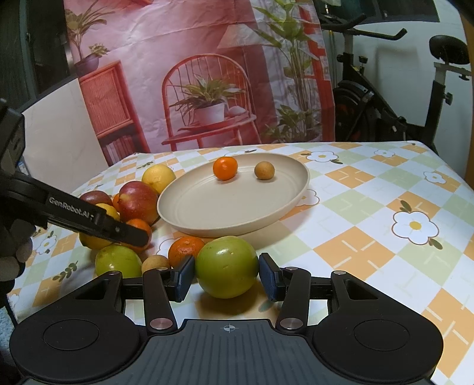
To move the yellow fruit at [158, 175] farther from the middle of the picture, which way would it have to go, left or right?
left
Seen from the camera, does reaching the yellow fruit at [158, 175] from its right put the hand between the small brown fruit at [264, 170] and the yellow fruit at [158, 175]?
yes
